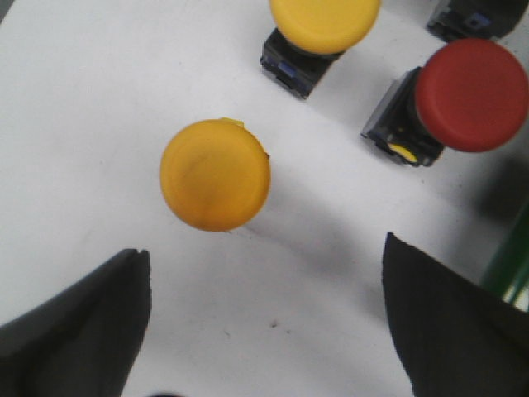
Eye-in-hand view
### Checking: how far is the red button at <472, 93> from my camera right now? In mm, please.
140

### the yellow button at <214, 175>, width
In mm, please.
38

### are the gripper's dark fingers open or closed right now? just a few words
open, with a gap between

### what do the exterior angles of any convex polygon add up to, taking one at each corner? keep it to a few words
360 degrees

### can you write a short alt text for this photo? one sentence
a gripper's dark fingers reach over a white surface with a few round-capped orange, yellow and red pieces on it.

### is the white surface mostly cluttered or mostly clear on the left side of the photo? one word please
clear

